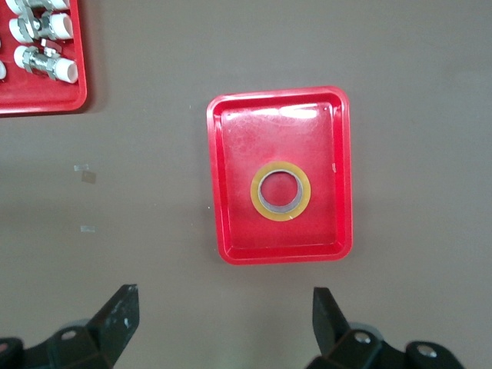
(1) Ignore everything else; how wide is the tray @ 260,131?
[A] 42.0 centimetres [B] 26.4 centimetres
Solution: [B] 26.4 centimetres
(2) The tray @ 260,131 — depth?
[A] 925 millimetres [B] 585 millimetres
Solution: [B] 585 millimetres
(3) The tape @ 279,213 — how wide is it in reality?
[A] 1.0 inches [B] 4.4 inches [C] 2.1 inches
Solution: [B] 4.4 inches
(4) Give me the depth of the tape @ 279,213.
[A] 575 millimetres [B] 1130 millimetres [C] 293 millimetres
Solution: [A] 575 millimetres
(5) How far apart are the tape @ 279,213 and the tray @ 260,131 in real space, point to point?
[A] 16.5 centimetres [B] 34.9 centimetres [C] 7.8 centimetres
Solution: [A] 16.5 centimetres
